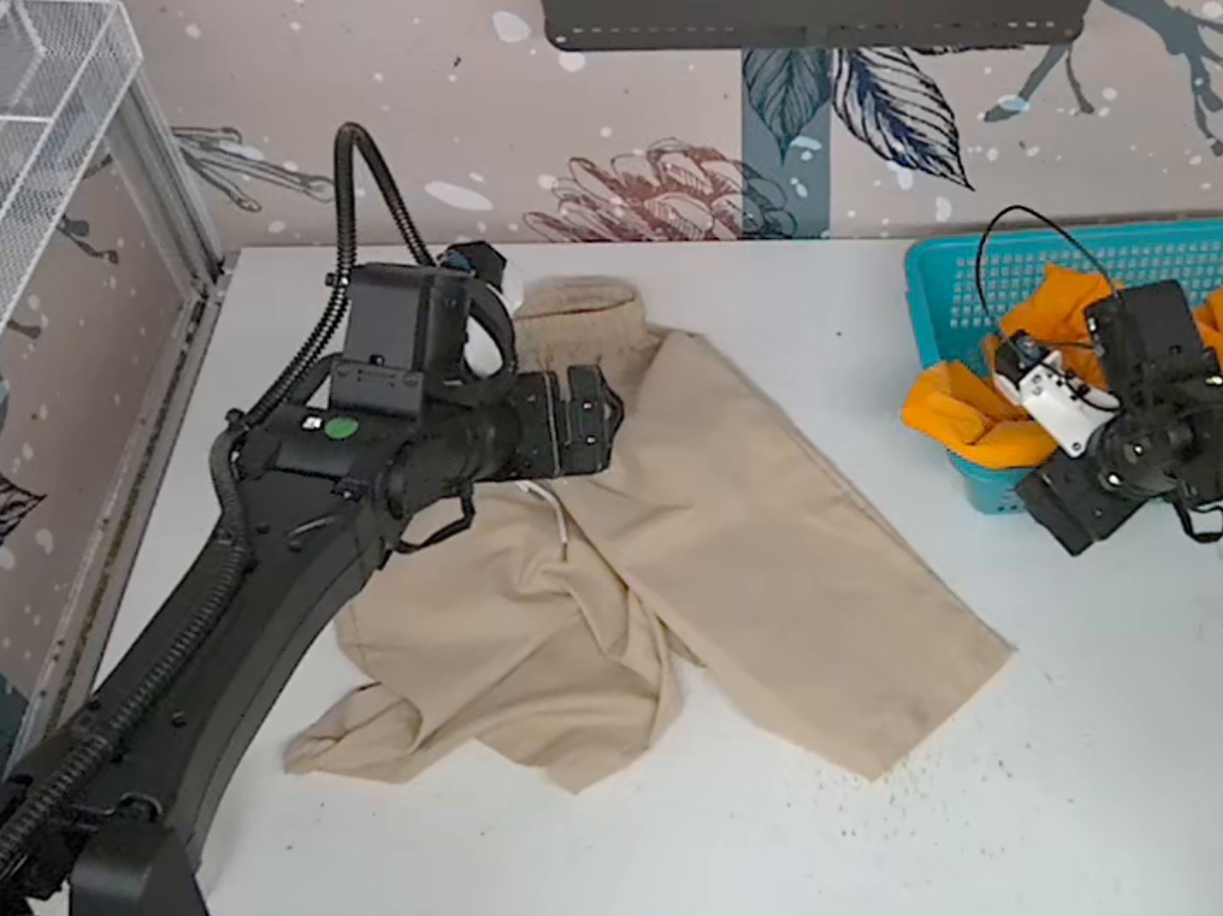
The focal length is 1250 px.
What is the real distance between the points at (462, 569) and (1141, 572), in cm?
53.3
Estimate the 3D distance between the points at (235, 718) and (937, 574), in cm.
62.3
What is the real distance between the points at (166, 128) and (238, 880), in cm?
66.6
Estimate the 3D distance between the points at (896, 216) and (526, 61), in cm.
38.9
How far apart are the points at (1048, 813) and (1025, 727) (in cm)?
6.4
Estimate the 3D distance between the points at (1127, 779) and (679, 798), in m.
0.32
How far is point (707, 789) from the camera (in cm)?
89.0
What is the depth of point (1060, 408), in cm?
88.2
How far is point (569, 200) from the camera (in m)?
1.23
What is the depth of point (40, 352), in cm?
100.5
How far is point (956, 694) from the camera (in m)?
0.93
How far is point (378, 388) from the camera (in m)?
0.65
